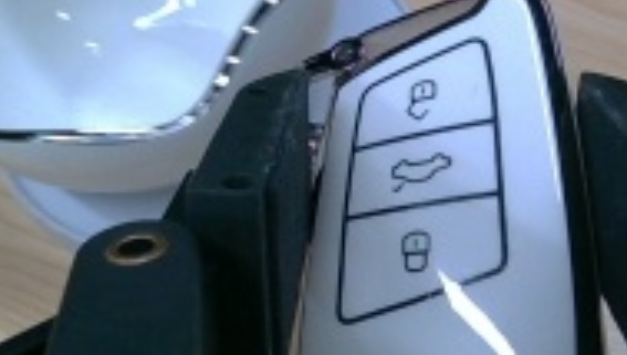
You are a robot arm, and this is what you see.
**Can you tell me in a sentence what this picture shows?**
A white car key fob with three buttons sits between dark gripper fingers, with a shiny white bowl-like object behind it on a wood-look surface.

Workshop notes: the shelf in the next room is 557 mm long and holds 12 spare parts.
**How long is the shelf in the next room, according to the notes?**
The shelf in the next room is 557 mm long.

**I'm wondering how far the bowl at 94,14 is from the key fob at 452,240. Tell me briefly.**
Around 22 cm.

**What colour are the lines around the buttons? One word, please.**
Black

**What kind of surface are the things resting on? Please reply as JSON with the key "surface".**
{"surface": "light wood-look surface"}

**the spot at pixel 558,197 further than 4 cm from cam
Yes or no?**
Yes.

